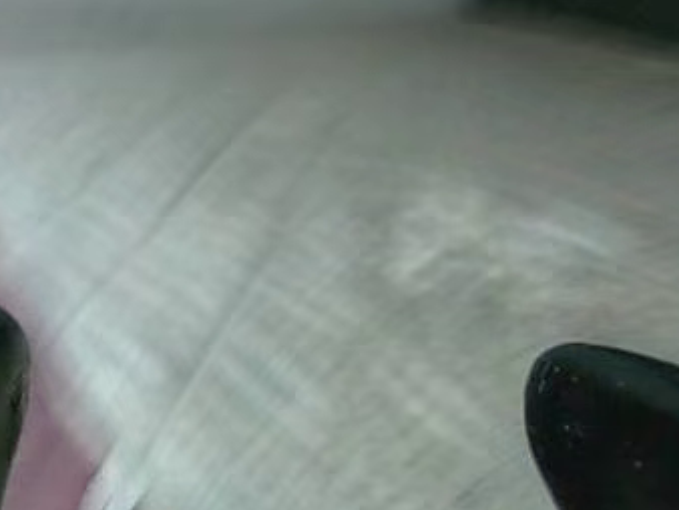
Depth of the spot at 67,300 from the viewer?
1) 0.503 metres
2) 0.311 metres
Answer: 1
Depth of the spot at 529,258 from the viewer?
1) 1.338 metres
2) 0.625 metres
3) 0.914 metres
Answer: 2
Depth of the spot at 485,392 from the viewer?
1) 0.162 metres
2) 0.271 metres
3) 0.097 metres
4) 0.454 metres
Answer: 4
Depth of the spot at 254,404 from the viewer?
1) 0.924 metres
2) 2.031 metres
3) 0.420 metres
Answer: 3
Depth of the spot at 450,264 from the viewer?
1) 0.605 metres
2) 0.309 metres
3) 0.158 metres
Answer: 1
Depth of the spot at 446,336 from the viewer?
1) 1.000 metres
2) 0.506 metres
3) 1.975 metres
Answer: 2
